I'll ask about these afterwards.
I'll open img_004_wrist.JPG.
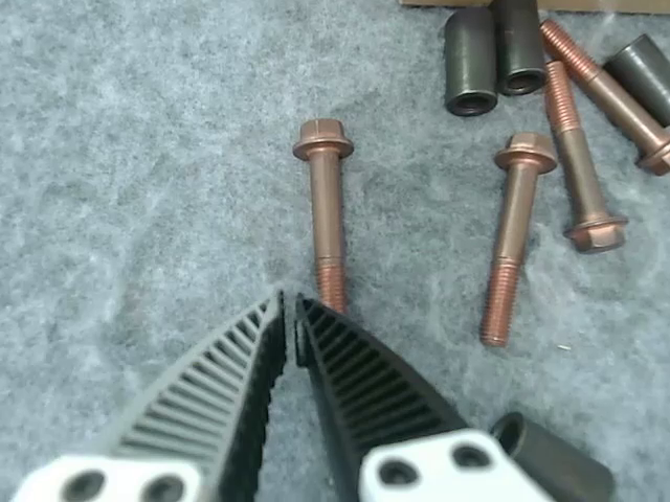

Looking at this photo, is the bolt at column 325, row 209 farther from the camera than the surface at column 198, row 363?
Yes
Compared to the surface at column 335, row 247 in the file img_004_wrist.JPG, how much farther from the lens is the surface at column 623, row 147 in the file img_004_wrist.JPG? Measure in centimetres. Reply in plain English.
Depth-wise, the surface at column 623, row 147 in the file img_004_wrist.JPG exceeds the surface at column 335, row 247 in the file img_004_wrist.JPG by 3.4 centimeters.
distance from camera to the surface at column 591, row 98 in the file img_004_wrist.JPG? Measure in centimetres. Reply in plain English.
Judging by eye, the surface at column 591, row 98 in the file img_004_wrist.JPG is 18.8 centimeters from the camera.
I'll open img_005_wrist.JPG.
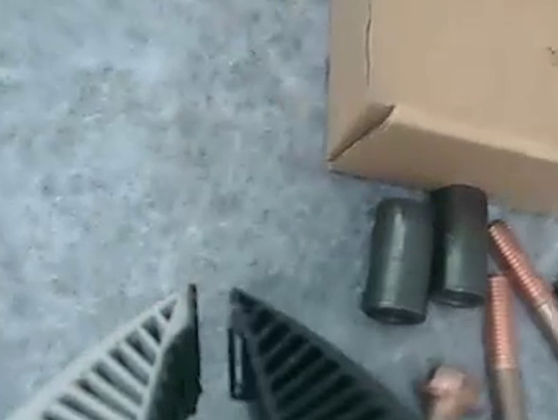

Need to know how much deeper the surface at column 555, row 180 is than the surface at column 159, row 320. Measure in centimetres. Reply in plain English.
Taking the surface at column 159, row 320 as the reference, the surface at column 555, row 180 is farther away by 9.1 centimeters.
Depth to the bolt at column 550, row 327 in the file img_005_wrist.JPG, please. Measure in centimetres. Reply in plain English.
Seen from the camera, the bolt at column 550, row 327 in the file img_005_wrist.JPG lies at a depth of 22.2 centimeters.
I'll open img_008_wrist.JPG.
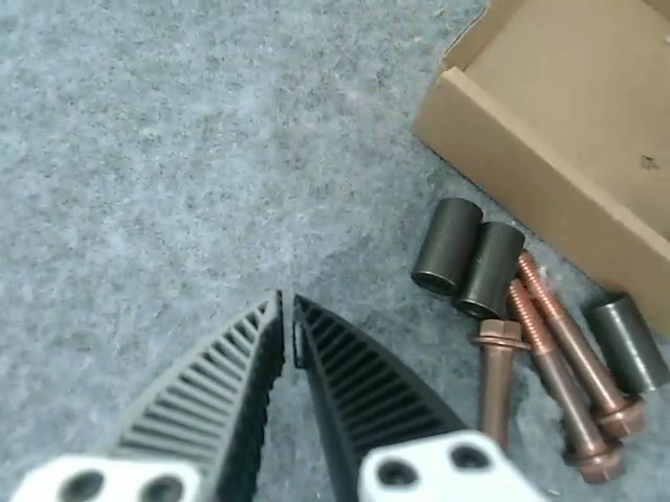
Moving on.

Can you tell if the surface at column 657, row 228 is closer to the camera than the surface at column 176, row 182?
No
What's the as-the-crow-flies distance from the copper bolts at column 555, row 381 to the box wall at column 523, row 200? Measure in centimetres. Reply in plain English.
Straight-line distance, the copper bolts at column 555, row 381 to the box wall at column 523, row 200: 6.8 centimeters.
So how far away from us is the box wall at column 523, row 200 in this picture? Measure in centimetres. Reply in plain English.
Along the camera's viewing axis, the box wall at column 523, row 200 is 18.3 centimeters out.
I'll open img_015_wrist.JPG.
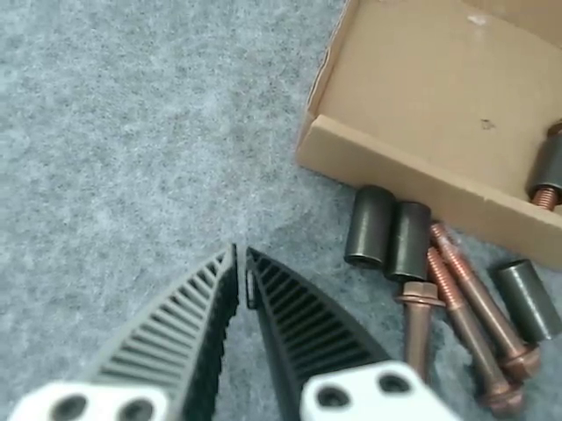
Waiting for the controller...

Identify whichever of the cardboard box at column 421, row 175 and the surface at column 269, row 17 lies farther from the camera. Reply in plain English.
Given the cardboard box at column 421, row 175 and the surface at column 269, row 17, the farther one from the lens is the surface at column 269, row 17.
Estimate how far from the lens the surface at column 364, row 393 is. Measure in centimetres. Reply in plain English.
The surface at column 364, row 393 sits 7.2 centimeters from the camera.
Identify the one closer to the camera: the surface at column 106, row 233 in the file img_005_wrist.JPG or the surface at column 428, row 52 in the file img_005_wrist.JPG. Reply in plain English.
The nearer to the camera, of the surface at column 106, row 233 in the file img_005_wrist.JPG and the surface at column 428, row 52 in the file img_005_wrist.JPG, is the surface at column 106, row 233 in the file img_005_wrist.JPG.
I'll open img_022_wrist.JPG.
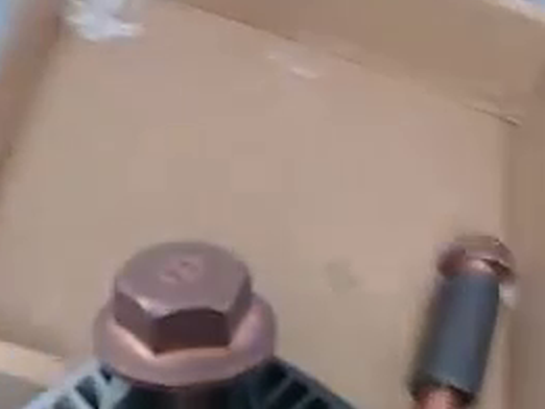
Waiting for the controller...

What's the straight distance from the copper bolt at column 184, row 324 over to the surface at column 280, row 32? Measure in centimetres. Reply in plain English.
distance from the copper bolt at column 184, row 324 to the surface at column 280, row 32 is roughly 20.3 centimeters
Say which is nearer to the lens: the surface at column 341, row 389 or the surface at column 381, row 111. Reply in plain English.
The nearer to the camera, of the surface at column 341, row 389 and the surface at column 381, row 111, is the surface at column 341, row 389.
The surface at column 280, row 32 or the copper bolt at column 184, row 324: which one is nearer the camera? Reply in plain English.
In the comparison between the surface at column 280, row 32 and the copper bolt at column 184, row 324, the closer to the camera is the copper bolt at column 184, row 324.
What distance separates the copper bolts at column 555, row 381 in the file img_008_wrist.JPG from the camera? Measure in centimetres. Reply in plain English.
Along the camera's viewing axis, the copper bolts at column 555, row 381 in the file img_008_wrist.JPG is 17.3 centimeters out.
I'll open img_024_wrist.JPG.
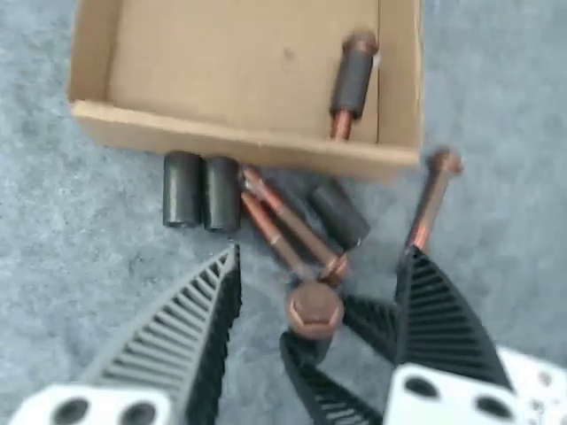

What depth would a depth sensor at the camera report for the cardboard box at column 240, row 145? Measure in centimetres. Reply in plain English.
The distance from the camera to the cardboard box at column 240, row 145 is 18.0 centimeters.
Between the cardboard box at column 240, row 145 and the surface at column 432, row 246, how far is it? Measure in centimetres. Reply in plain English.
The actual distance between the surface at column 432, row 246 and the cardboard box at column 240, row 145 is close to 12.2 centimeters.
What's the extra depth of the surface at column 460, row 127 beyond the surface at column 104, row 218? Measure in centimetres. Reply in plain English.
In this image, the surface at column 460, row 127 is behind the surface at column 104, row 218 by roughly 5.3 centimeters.
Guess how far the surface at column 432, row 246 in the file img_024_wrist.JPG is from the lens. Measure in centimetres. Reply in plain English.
Judging by eye, the surface at column 432, row 246 in the file img_024_wrist.JPG is 22.3 centimeters from the camera.
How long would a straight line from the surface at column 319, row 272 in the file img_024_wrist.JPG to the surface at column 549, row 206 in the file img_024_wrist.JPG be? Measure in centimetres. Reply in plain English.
Going straight from the surface at column 319, row 272 in the file img_024_wrist.JPG to the surface at column 549, row 206 in the file img_024_wrist.JPG covers 15.4 centimeters.
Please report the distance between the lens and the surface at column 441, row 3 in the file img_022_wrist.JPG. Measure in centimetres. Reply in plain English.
The depth at the surface at column 441, row 3 in the file img_022_wrist.JPG is 28.6 centimeters.
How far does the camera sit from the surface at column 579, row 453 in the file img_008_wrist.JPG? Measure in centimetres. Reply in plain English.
Looking through the camera, the surface at column 579, row 453 in the file img_008_wrist.JPG is about 16.6 centimeters away.
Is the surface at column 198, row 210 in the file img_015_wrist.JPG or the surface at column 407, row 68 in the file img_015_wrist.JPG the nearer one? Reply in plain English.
Depth-wise, of the surface at column 198, row 210 in the file img_015_wrist.JPG and the surface at column 407, row 68 in the file img_015_wrist.JPG, the nearer is the surface at column 198, row 210 in the file img_015_wrist.JPG.
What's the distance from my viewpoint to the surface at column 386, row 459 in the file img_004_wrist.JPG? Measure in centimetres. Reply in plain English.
Relative to the camera, the surface at column 386, row 459 in the file img_004_wrist.JPG sits at a depth of 7.4 centimeters.
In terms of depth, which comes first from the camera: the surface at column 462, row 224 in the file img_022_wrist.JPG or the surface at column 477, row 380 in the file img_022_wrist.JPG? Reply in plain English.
Comparing how far the surface at column 462, row 224 in the file img_022_wrist.JPG and the surface at column 477, row 380 in the file img_022_wrist.JPG are from the camera, the nearer is the surface at column 477, row 380 in the file img_022_wrist.JPG.
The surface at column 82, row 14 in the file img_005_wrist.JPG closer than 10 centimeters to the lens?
No
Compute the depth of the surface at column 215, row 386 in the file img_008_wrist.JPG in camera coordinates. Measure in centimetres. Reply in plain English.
The photo places the surface at column 215, row 386 in the file img_008_wrist.JPG at a depth of 9.4 centimeters.
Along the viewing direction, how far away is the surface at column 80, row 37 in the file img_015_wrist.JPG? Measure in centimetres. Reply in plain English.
The surface at column 80, row 37 in the file img_015_wrist.JPG lies at roughly 19.9 centimeters from the camera.
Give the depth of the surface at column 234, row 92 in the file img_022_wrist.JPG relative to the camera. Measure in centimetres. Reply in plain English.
The surface at column 234, row 92 in the file img_022_wrist.JPG appears at a camera distance of 28.4 centimeters.
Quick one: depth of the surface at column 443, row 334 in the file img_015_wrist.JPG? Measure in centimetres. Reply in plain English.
Relative to the camera, the surface at column 443, row 334 in the file img_015_wrist.JPG sits at a depth of 17.7 centimeters.
